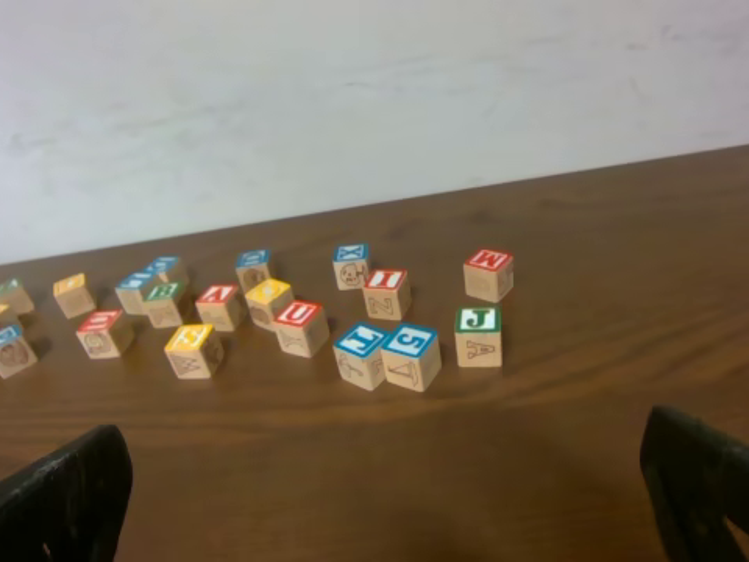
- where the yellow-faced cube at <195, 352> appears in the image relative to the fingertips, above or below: above
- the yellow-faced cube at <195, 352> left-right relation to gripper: left
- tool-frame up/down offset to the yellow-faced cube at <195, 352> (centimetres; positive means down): 13.4
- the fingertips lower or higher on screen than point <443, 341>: lower
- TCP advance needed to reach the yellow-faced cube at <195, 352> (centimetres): 24.5
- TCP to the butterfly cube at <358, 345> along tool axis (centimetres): 22.2
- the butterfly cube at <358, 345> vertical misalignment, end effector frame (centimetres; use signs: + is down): 11.3
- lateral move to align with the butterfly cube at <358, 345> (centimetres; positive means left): 1.1
